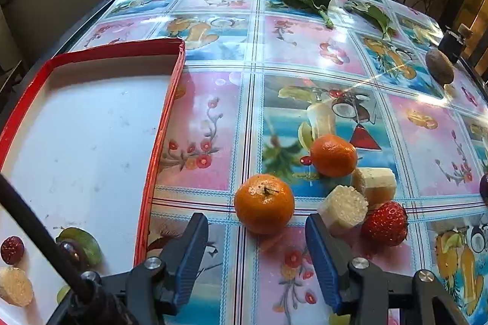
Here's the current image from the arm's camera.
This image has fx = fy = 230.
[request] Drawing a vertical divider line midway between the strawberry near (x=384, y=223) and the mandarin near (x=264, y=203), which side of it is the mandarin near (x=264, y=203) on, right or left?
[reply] left
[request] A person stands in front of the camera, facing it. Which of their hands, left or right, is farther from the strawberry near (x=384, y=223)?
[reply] right
